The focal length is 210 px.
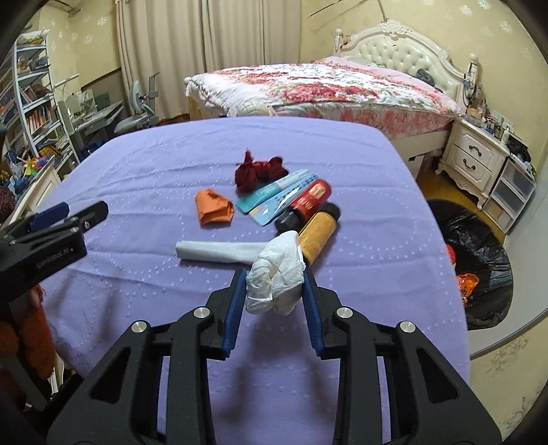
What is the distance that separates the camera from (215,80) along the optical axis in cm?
88.6

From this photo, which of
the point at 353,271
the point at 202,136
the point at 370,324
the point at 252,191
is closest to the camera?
the point at 370,324

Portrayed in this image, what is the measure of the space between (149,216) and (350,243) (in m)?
0.220

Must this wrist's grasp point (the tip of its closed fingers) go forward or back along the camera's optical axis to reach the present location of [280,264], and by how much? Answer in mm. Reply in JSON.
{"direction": "back", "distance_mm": 18}

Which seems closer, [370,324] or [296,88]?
[370,324]

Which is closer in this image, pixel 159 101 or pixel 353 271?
pixel 353 271

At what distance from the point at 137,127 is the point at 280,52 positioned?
217.6 centimetres

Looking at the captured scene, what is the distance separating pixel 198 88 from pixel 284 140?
1061 mm

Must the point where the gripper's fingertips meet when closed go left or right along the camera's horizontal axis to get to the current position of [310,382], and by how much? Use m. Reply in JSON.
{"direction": "right", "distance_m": 0.022}

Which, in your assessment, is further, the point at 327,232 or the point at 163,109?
the point at 163,109

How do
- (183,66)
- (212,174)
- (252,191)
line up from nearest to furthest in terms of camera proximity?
1. (252,191)
2. (212,174)
3. (183,66)

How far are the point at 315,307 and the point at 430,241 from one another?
0.169 metres

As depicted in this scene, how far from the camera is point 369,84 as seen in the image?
0.878 m

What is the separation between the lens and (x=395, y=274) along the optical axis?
6.10 inches

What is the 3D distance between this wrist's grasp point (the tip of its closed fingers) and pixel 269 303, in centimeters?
2.7

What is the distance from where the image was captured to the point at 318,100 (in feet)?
1.995

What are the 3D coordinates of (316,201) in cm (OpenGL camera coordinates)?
(4.0, 1.9, -19.8)

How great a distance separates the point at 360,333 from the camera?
6.4cm

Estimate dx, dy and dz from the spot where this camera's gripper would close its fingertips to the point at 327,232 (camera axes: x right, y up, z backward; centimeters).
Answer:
(4.3, 2.7, -4.2)

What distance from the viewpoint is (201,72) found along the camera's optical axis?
2.049 metres

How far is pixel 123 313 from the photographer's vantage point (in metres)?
0.135

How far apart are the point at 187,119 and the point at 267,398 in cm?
295.6

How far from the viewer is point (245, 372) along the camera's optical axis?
0.111 meters

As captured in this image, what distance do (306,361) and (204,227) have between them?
15.3 centimetres

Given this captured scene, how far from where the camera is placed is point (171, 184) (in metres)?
0.259

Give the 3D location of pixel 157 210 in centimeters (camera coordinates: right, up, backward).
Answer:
(-13.9, 1.2, -22.3)

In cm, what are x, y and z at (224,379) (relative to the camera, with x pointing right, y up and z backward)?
(-3.3, -10.3, -10.7)
